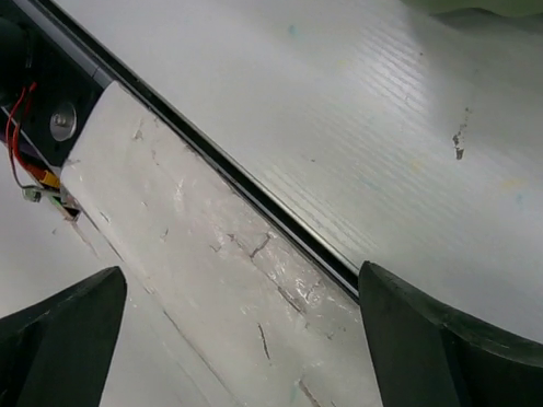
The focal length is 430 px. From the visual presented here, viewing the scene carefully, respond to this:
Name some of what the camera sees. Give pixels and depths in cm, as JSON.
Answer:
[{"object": "metal strip", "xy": [232, 251], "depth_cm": 24.0}]

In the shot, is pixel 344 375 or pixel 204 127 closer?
pixel 344 375

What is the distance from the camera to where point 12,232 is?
0.359 metres

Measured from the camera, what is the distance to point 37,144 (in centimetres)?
33.0

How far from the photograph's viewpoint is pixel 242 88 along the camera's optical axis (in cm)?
24.8

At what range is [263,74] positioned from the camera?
0.793 ft

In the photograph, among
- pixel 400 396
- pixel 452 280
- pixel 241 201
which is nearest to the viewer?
pixel 400 396

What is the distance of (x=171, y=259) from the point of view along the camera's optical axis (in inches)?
10.27

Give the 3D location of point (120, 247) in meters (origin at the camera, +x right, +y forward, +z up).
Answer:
(-0.100, 0.284, -0.030)

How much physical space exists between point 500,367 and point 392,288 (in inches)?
2.10

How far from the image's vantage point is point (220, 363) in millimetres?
237

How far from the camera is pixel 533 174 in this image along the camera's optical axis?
17.5cm

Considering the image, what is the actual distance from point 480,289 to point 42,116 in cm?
32.0

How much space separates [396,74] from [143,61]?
0.170 metres

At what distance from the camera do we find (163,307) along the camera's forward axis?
0.261 metres

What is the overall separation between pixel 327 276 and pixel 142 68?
0.186m

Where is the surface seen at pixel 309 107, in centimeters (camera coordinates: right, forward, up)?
(1.9, 22.6, 4.9)

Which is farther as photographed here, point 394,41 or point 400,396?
point 394,41
